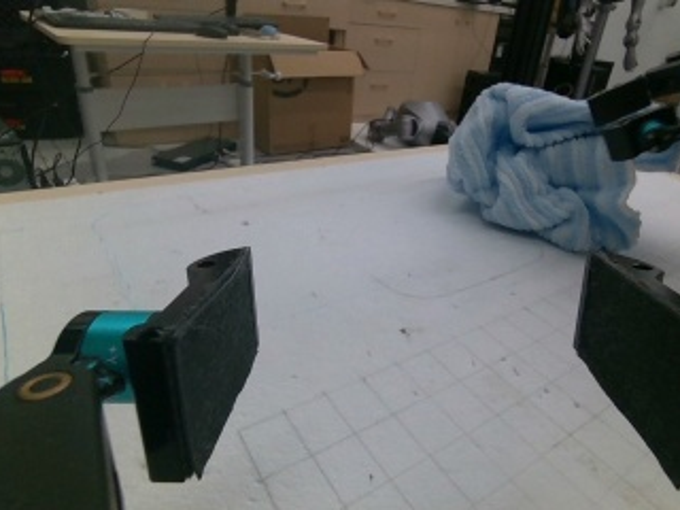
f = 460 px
How far from the camera would you say the spot at (166,41) is? -> Somewhere near 1367 mm.
How far from the camera would you say the spot at (209,241) is? -> Somewhere near 317 mm.
How far from the camera would you say the spot at (455,111) is? -> Somewhere near 3258 mm.
